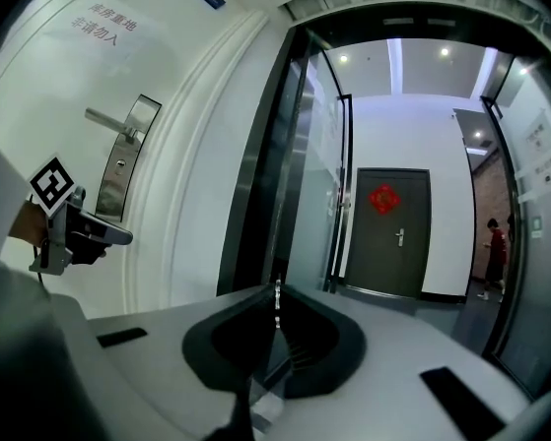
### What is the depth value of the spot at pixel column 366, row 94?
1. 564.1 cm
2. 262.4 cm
2.

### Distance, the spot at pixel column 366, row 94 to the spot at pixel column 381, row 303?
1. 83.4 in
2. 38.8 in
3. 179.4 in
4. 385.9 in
3.

